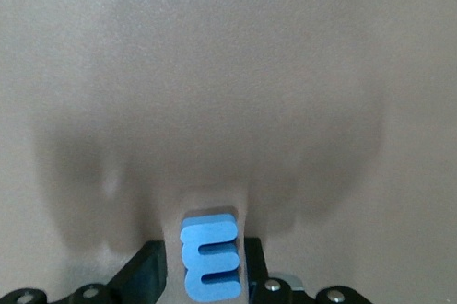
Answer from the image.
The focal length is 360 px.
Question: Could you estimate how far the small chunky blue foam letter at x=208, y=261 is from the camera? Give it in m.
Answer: It's roughly 0.144 meters from the lens.

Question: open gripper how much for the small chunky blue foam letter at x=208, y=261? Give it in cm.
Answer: It's about 2.3 centimeters across.

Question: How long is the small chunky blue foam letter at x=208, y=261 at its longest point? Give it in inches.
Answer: That's around 1.4 inches.

